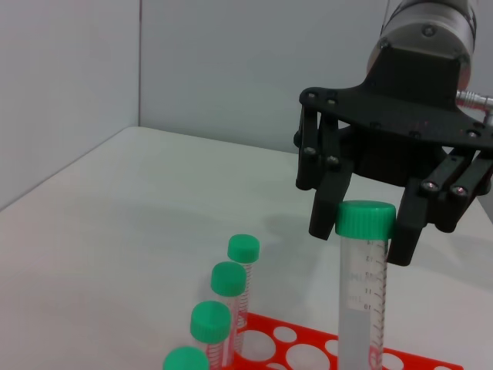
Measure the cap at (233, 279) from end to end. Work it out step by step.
Actual size ≈ 2.0 cm
Edge pixels: (211, 279), (246, 279)
Size in the image = 246 - 211 = 35 px
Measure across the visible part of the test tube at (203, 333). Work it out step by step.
Actual size ≈ 1.9 cm
Edge pixels: (190, 332), (226, 337)
Size in the image = √((226 - 190)² + (337 - 332)²) = 36 px
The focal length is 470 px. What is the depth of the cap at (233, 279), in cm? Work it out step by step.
Depth = focal length · actual size / size in the image = 470 · 2.0 / 35 = 26.9 cm
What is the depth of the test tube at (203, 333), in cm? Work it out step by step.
Depth = focal length · actual size / size in the image = 470 · 1.9 / 36 = 24.8 cm
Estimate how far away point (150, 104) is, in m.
0.819
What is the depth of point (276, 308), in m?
0.421
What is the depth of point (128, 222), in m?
0.525
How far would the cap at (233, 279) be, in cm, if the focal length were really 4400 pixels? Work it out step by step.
Depth = focal length · actual size / size in the image = 4400 · 2.0 / 35 = 251.4 cm
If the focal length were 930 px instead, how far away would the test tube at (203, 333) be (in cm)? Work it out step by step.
Depth = focal length · actual size / size in the image = 930 · 1.9 / 36 = 49.1 cm
